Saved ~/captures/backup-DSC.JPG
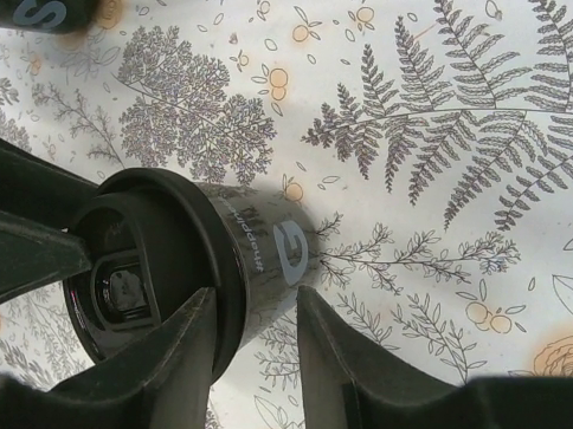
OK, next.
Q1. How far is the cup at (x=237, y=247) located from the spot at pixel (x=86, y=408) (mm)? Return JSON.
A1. {"answer_mm": 123}

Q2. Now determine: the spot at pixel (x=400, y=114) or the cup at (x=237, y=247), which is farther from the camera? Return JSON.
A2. {"answer": "spot at pixel (x=400, y=114)"}

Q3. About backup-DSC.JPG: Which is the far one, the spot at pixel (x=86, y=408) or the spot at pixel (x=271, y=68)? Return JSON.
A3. {"answer": "spot at pixel (x=271, y=68)"}

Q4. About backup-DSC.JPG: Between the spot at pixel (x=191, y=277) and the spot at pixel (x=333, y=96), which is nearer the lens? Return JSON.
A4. {"answer": "spot at pixel (x=191, y=277)"}

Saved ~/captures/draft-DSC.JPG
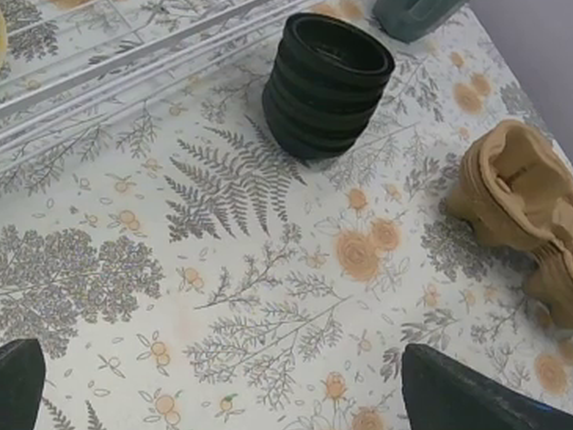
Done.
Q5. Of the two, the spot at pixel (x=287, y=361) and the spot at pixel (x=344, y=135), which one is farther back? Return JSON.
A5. {"answer": "spot at pixel (x=344, y=135)"}

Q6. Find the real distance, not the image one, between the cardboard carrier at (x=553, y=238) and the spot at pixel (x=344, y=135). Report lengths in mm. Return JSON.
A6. {"answer_mm": 209}

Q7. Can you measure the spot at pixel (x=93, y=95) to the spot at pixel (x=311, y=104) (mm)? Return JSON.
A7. {"answer_mm": 161}

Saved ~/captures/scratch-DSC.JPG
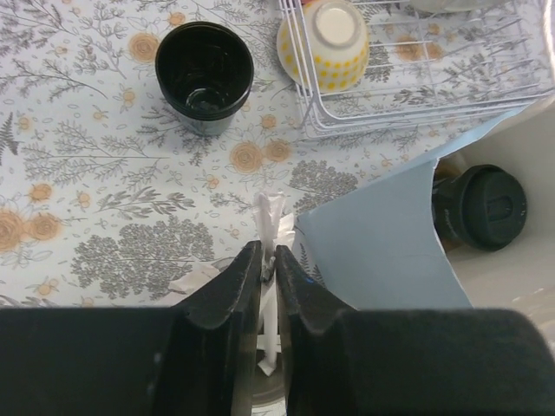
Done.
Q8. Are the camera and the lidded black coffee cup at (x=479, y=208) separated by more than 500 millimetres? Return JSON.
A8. {"answer": false}

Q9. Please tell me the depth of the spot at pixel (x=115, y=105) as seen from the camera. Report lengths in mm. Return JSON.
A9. {"answer_mm": 399}

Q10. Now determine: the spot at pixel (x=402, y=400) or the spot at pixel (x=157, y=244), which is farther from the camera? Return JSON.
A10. {"answer": "spot at pixel (x=157, y=244)"}

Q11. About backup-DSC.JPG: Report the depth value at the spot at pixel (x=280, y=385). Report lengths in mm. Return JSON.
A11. {"answer_mm": 263}

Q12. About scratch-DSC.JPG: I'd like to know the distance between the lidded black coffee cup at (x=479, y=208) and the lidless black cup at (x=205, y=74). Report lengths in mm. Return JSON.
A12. {"answer_mm": 314}

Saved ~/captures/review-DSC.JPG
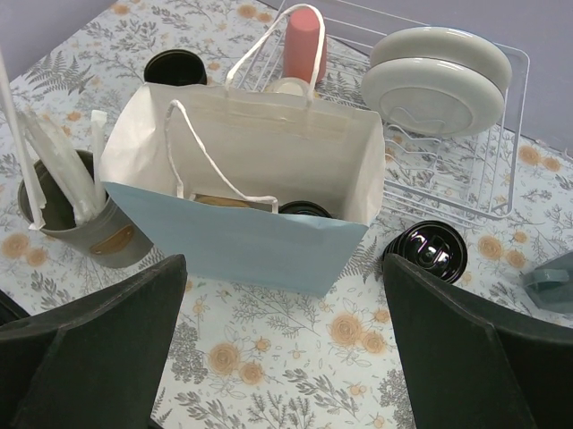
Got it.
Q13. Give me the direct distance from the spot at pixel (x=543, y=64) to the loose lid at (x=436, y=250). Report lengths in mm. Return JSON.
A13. {"answer_mm": 357}

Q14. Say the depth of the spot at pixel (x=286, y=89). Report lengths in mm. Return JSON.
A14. {"answer_mm": 558}

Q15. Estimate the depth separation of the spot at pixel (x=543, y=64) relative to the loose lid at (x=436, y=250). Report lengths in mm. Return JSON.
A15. {"answer_mm": 78}

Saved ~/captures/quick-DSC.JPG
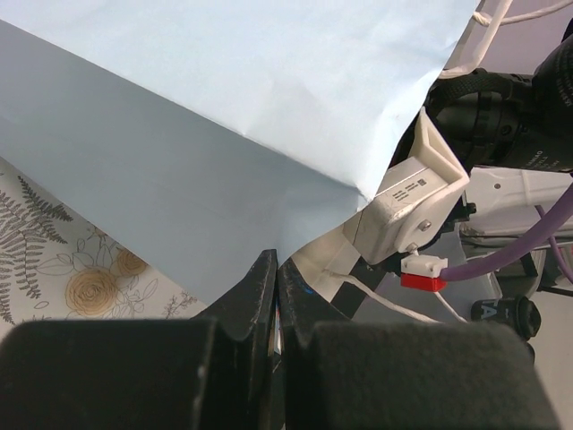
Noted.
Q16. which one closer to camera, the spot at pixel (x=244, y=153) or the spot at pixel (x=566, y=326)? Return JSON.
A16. {"answer": "spot at pixel (x=244, y=153)"}

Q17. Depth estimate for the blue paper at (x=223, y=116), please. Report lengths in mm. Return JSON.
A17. {"answer_mm": 134}

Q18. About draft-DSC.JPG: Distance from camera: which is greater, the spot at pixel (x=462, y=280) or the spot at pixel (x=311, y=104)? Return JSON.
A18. {"answer": "spot at pixel (x=462, y=280)"}

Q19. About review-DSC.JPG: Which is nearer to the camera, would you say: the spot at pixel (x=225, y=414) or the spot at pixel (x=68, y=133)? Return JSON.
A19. {"answer": "spot at pixel (x=225, y=414)"}

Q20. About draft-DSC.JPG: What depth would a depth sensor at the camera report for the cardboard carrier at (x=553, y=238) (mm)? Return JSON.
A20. {"answer_mm": 555}

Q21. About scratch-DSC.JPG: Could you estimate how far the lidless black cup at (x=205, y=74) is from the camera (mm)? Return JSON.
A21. {"answer_mm": 372}

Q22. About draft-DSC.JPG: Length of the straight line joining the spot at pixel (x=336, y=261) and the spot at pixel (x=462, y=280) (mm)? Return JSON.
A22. {"answer_mm": 136}

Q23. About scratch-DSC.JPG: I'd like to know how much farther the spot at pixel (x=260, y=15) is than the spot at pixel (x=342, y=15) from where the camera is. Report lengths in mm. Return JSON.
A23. {"answer_mm": 60}

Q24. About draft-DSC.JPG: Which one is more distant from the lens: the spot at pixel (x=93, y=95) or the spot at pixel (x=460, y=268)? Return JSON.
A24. {"answer": "spot at pixel (x=460, y=268)"}

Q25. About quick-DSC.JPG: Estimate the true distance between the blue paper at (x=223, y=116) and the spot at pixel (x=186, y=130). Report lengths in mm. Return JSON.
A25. {"answer_mm": 19}

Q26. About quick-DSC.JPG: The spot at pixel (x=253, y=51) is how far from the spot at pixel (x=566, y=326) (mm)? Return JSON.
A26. {"answer_mm": 1906}

